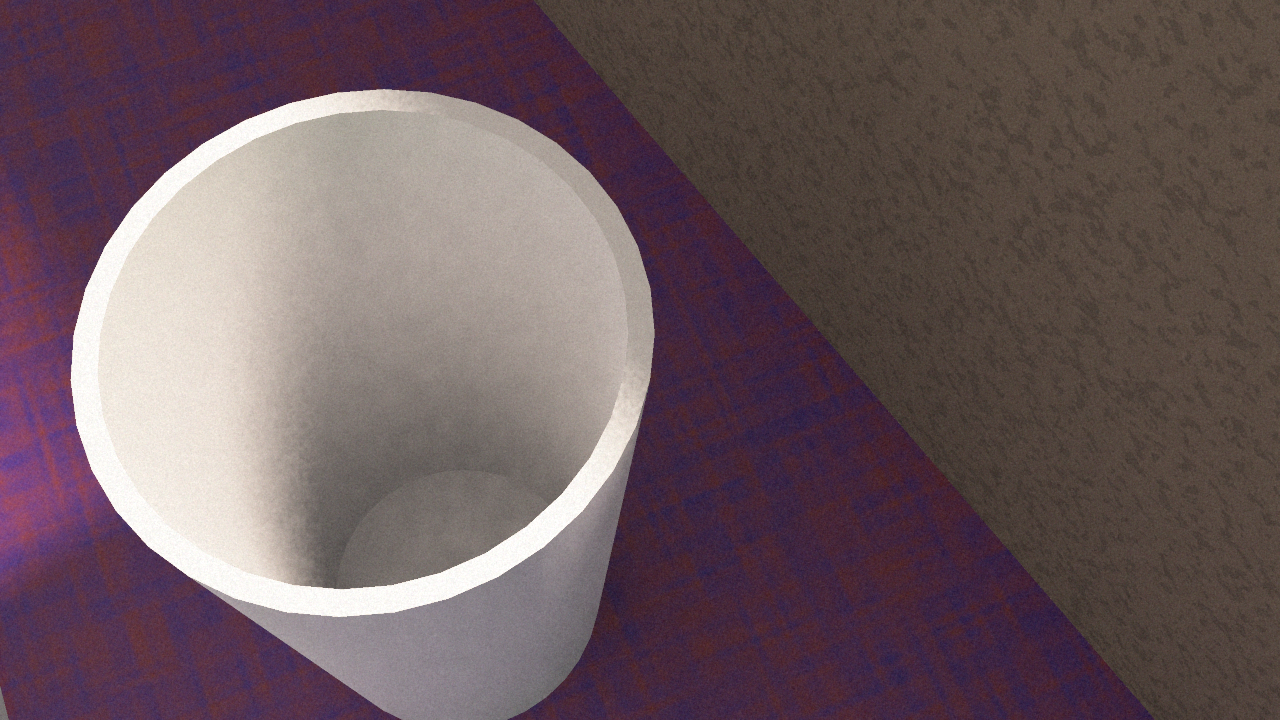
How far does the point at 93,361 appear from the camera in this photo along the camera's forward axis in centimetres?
19.1

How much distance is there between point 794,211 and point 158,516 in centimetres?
13.1

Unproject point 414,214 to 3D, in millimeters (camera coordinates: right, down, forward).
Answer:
(-30, -19, 223)

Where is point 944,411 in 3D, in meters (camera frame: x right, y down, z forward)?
(0.049, 0.008, 0.273)

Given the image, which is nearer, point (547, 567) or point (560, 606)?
point (547, 567)

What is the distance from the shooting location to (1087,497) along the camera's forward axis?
245mm

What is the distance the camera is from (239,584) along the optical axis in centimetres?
17.9

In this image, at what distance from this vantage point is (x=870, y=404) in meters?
0.295

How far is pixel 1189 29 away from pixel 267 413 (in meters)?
0.137

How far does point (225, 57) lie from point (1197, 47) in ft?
0.701

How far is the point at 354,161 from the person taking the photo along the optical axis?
21.2cm

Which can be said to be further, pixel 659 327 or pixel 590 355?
pixel 659 327

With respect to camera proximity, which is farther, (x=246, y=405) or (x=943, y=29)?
(x=246, y=405)

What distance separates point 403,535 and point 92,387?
0.324 ft

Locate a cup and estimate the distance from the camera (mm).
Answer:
(377, 391), 259 mm

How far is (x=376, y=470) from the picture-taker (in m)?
0.277

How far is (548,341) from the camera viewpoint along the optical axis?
0.776 ft

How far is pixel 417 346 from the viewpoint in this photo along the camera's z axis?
25.1cm
